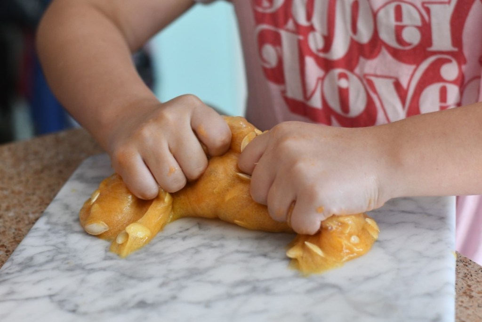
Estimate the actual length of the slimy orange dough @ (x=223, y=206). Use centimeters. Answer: Estimated 17.5cm.
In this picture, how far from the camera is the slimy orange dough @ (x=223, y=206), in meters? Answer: Roughly 0.495m.
